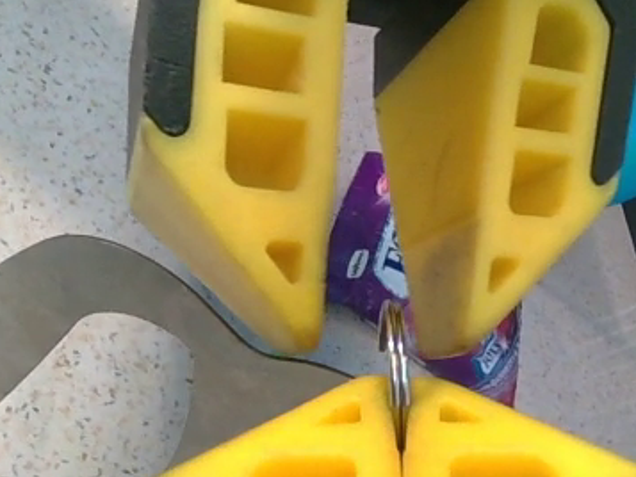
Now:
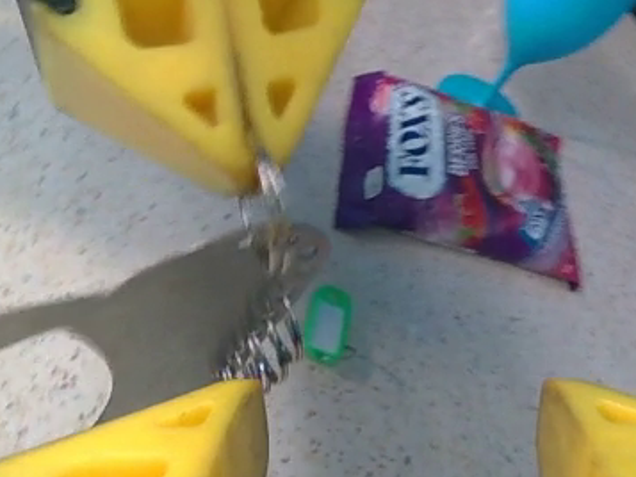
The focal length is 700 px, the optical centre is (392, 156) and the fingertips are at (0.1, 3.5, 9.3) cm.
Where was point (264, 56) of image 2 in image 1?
[498, 232]
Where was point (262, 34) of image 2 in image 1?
[504, 212]
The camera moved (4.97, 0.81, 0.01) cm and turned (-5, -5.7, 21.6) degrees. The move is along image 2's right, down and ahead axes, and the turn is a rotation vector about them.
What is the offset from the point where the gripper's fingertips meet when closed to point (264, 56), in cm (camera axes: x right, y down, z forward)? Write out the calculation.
Match in image 1: (498, 232)
Lens distortion: small
Without the rotation = (498, 232) rotated by (5, 5.7, -21.6) degrees = (578, 115)
Shift in x = 578 − 264 = 314 px
Pixels from centre = 578 − 392 = 186 px
Depth = (focal length × move right − pixels from centre × move ahead) ÷ shift = (700 × 4.97 − 186 × 0.01) ÷ 314 = (3479 − 1.86) ÷ 314 = 3477.14 ÷ 314 = 11.1 cm
Right of the camera = (x − centre x) × depth ÷ focal length = (264 − 392) × 11.1 ÷ 700 = -2.0 cm
Down from the camera = (y − centre y) × depth ÷ focal length = (56 − 156) × 11.1 ÷ 700 = -1.6 cm
From the fingertips = (right, down, depth) − fingertips = (-2.0, -1.6, 11.1) − (0.1, 3.5, 9.3) = (-2.1, -5.1, 1.8) cm
Between the fingers? no
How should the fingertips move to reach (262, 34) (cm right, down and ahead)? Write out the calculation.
Match in image 1: (504, 212)
Lens distortion: small
Without the rotation = (504, 212) rotated by (5, 5.7, -21.6) degrees = (577, 93)
Shift in x = 577 − 262 = 315 px
Pixels from centre = 577 − 392 = 185 px
Depth = (focal length × move right − pixels from centre × move ahead) ÷ shift = (700 × 4.97 − 185 × 0.01) ÷ 315 = (3479 − 1.85) ÷ 315 = 3477.15 ÷ 315 = 11.0 cm
Right of the camera = (x − centre x) × depth ÷ focal length = (262 − 392) × 11.0 ÷ 700 = -2.0 cm
Down from the camera = (y − centre y) × depth ÷ focal length = (34 − 156) × 11.0 ÷ 700 = -1.9 cm
From the fingertips = (right, down, depth) − fingertips = (-2.0, -1.9, 11.0) − (0.1, 3.5, 9.3) = (-2.1, -5.4, 1.7) cm
Between the fingers? no
